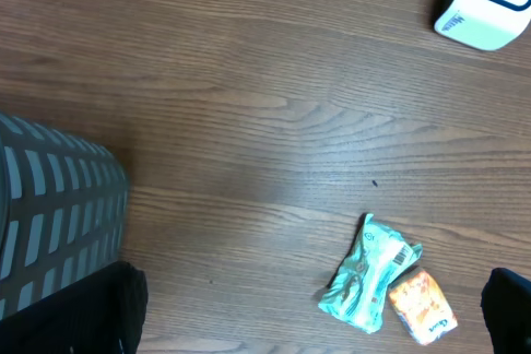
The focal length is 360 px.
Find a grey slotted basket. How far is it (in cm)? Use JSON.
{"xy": [48, 212], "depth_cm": 19.7}
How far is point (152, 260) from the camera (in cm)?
39.1
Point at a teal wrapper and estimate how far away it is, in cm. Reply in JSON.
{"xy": [367, 272], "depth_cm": 39.2}
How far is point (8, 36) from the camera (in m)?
0.373
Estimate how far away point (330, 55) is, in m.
0.419
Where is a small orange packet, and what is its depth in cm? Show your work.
Position in the image: (422, 305)
Opposite edges: (401, 320), (443, 294)
Span in pixels = √((443 − 401)² + (320 − 294)²) = 49 px
Actual span ≈ 5.6 cm
Depth = focal length × actual span ÷ span in pixels = 360 × 5.6 ÷ 49 = 41.1 cm
